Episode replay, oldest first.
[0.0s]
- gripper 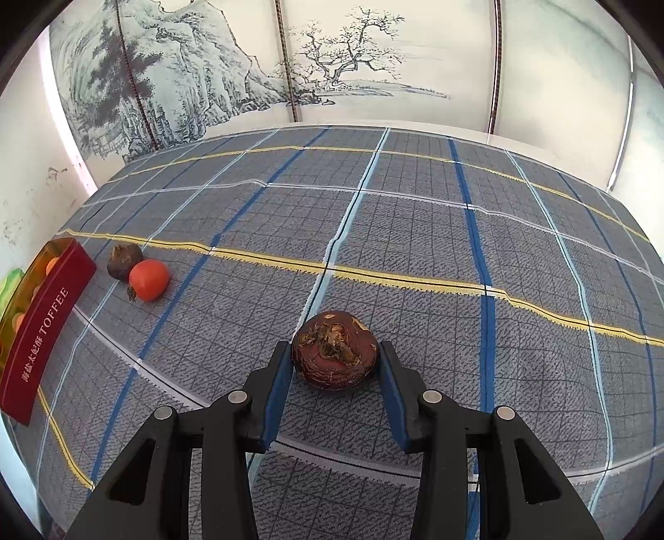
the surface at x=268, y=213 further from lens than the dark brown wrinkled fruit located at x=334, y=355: Yes.
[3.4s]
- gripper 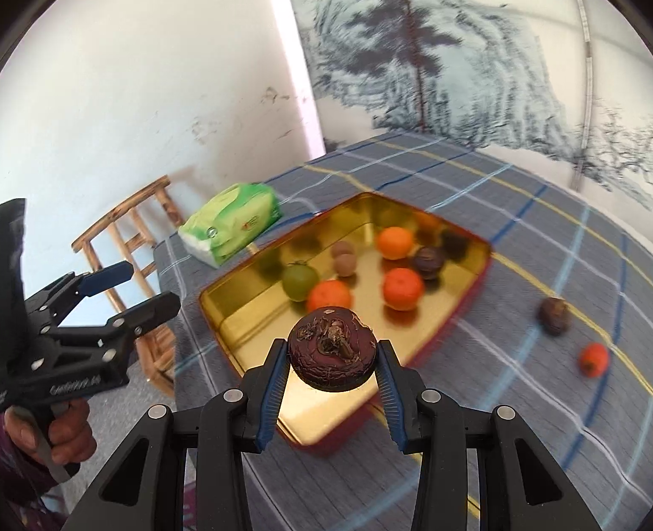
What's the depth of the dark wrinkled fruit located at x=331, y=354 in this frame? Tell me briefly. 10.5 cm from the camera.
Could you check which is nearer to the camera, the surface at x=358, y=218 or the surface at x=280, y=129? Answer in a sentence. The surface at x=358, y=218 is closer to the camera.
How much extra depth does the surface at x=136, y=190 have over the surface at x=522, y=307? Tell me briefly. About 54.2 cm further away.
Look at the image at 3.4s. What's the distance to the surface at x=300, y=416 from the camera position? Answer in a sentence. I'd say 18.0 cm.
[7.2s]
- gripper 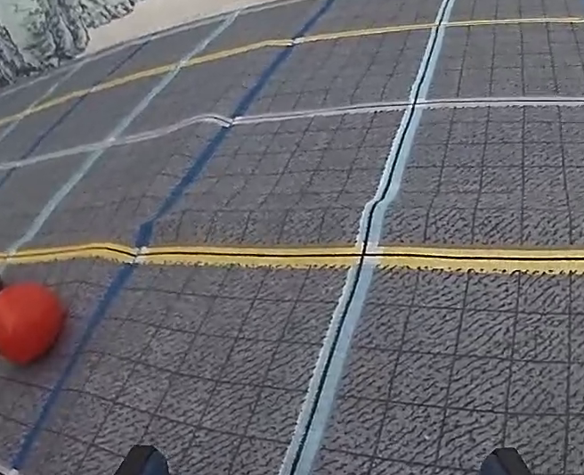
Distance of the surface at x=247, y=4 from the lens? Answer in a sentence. The depth is 51.6 cm.
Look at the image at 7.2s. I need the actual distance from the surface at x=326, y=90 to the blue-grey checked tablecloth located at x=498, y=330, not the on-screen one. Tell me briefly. About 19.0 cm, straight-line.
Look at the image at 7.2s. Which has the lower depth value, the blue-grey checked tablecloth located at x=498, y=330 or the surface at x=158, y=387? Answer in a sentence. The blue-grey checked tablecloth located at x=498, y=330 is nearer.
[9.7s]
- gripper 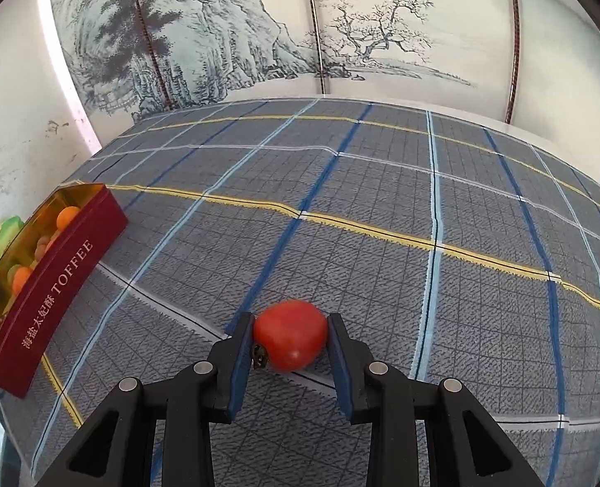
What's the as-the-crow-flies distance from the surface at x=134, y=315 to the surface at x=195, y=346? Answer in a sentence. I'd say 5.9 cm.
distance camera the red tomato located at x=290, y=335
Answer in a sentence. That's 9.9 cm.
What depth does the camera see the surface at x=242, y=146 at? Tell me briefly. 31.0 cm or so.
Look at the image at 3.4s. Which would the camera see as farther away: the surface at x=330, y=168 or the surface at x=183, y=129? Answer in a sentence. The surface at x=183, y=129 is the farther one.
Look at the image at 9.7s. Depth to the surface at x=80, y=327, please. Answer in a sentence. I'd say 14.0 cm.
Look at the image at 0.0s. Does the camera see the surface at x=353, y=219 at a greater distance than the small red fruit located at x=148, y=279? Yes.
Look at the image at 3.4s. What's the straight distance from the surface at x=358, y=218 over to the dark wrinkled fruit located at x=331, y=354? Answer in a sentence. They're about 24.9 cm apart.
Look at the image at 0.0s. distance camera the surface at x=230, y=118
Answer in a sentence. The camera is 56.3 cm from the surface at x=230, y=118.
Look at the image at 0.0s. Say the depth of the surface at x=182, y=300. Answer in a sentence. The depth is 16.5 cm.
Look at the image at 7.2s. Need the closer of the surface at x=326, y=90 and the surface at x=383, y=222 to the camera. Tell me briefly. The surface at x=383, y=222, by the look of it.
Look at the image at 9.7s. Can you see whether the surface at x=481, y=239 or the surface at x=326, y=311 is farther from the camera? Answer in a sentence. The surface at x=481, y=239 is the more distant one.
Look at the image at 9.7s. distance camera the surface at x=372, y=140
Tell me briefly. Looks like 28.2 cm.
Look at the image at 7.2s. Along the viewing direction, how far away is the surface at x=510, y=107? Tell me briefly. Approximately 23.4 cm.
